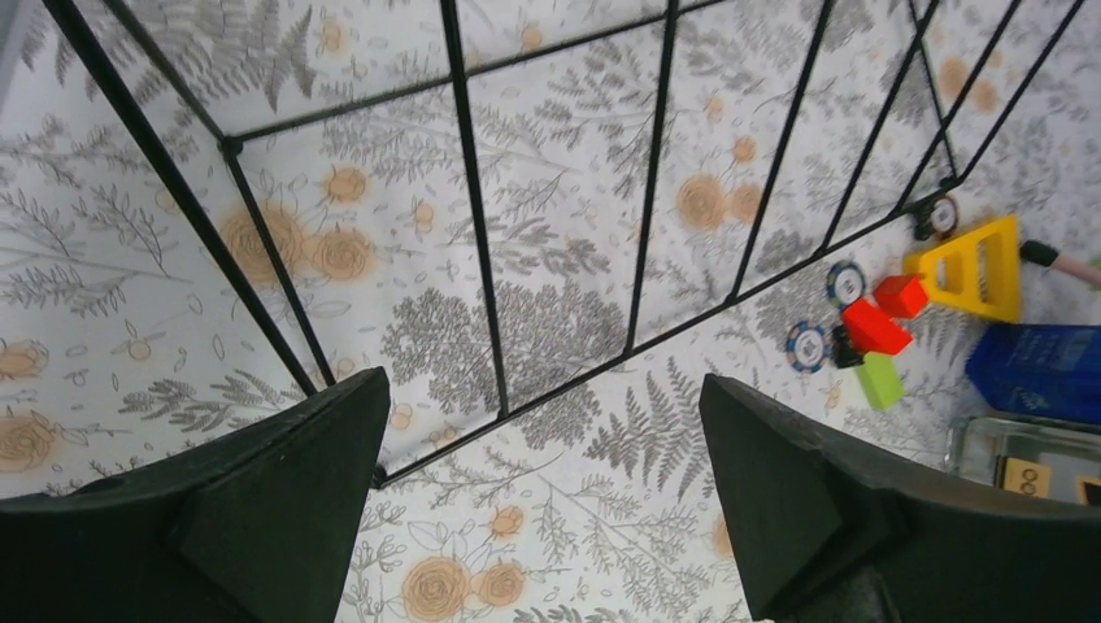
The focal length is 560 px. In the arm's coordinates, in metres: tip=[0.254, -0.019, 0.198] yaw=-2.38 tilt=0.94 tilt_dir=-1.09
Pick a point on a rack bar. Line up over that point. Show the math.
Rack bar: at (774, 171)
Going straight down, the gripper lands at: (434, 353)
Error right in the picture ≈ 0.219 m
Error up in the picture ≈ 0.120 m
Picture right, in the arm's axes = (cos(yaw), sin(yaw)) = (cos(-2.38), sin(-2.38)) = (-0.724, -0.690)
Picture up, in the arm's axes = (-sin(yaw), cos(yaw)) = (0.690, -0.724)
Move = error right × picture right + error up × picture up = 0.219 × (-0.724, -0.690) + 0.120 × (0.690, -0.724) = (-0.076, -0.238) m
New position = tip + move = (0.254, -0.019) + (-0.076, -0.238) = (0.178, -0.257) m
Distance to move = √((-0.076)² + (-0.238)²) = 0.250 m
Lined up to begin with (within 0.02 m)? 0.250 ≥ 0.02, so no
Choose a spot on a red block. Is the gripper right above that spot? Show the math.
Red block: at (877, 336)
Going straight down, the gripper lands at: (434, 353)
Error right in the picture ≈ 0.328 m
Error up in the picture ≈ 0.009 m
Picture right, in the arm's axes = (cos(yaw), sin(yaw)) = (cos(-2.38), sin(-2.38)) = (-0.724, -0.690)
Picture up, in the arm's axes = (-sin(yaw), cos(yaw)) = (0.690, -0.724)
Move = error right × picture right + error up × picture up = 0.328 × (-0.724, -0.690) + 0.009 × (0.690, -0.724) = (-0.231, -0.233) m
New position = tip + move = (0.254, -0.019) + (-0.231, -0.233) = (0.023, -0.252) m
Distance to move = √((-0.231)² + (-0.233)²) = 0.328 m
Lined up (within 0.02 m)? 0.328 ≥ 0.02, so no
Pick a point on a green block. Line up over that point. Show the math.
Green block: at (880, 382)
Going straight down, the gripper lands at: (434, 353)
Error right in the picture ≈ 0.346 m
Error up in the picture ≈ -0.027 m
Picture right, in the arm's axes = (cos(yaw), sin(yaw)) = (cos(-2.38), sin(-2.38)) = (-0.724, -0.690)
Picture up, in the arm's axes = (-sin(yaw), cos(yaw)) = (0.690, -0.724)
Move = error right × picture right + error up × picture up = 0.346 × (-0.724, -0.690) + (-0.027) × (0.690, -0.724) = (-0.269, -0.219) m
New position = tip + move = (0.254, -0.019) + (-0.269, -0.219) = (-0.015, -0.238) m
Distance to move = √((-0.269)² + (-0.219)²) = 0.347 m
Lined up to begin with (within 0.02 m)? 0.347 ≥ 0.02, so no
